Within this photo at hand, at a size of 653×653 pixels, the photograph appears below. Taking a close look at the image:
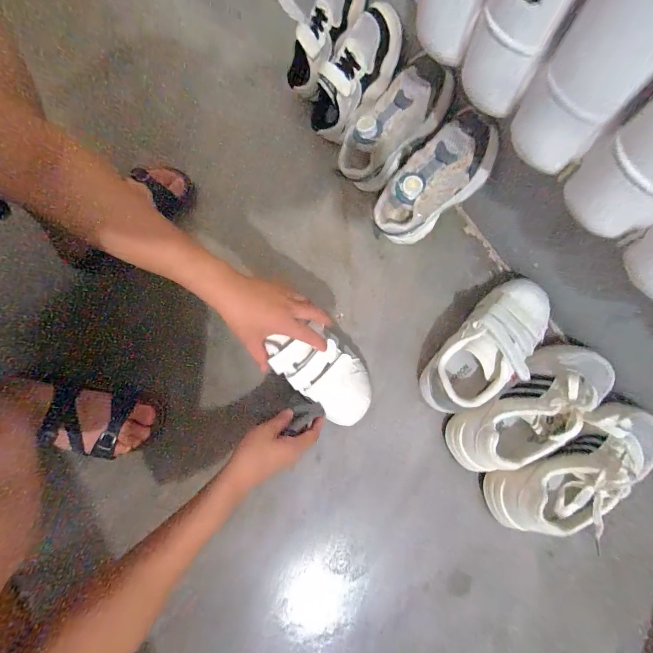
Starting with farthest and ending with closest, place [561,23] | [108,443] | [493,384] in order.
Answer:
[108,443] > [493,384] > [561,23]

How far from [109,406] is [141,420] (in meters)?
0.05

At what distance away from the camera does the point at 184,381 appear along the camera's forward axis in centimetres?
53.3

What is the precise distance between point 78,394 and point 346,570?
45.0 centimetres

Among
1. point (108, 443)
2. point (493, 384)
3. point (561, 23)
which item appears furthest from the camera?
point (108, 443)

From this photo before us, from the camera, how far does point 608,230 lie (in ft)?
0.89

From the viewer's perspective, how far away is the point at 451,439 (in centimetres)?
46.9

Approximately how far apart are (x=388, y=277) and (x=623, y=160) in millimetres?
358

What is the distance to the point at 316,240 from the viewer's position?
23.14 inches

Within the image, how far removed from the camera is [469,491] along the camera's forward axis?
0.49m

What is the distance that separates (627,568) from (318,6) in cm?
94.3

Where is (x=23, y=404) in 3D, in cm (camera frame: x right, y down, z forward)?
(-39.2, 10.1, 43.8)

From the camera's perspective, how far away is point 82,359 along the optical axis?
0.48 meters

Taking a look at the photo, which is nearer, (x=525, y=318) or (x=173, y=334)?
(x=525, y=318)

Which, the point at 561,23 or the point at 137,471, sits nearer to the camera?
the point at 561,23

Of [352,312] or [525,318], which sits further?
[352,312]

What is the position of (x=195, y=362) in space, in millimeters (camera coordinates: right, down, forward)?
(-210, 58, 542)

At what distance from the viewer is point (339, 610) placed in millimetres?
483

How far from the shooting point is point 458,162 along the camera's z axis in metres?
0.45

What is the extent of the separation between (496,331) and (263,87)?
0.56m

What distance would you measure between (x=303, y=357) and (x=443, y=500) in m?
0.29

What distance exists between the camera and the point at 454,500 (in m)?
0.49

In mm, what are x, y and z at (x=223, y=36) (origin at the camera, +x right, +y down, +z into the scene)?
(-170, -480, 558)
